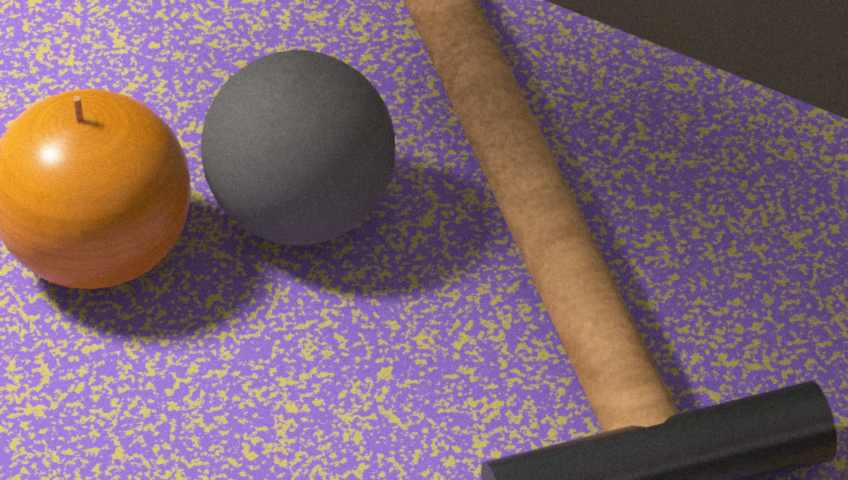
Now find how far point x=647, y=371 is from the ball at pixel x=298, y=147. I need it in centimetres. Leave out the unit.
13.7
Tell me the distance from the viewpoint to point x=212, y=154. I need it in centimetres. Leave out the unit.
93.2
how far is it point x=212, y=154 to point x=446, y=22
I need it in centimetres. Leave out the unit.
12.0
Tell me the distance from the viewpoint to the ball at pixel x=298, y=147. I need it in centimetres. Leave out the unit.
91.6
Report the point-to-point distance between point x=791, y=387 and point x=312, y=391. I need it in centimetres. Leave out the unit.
15.8
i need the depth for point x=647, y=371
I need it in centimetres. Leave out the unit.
88.9
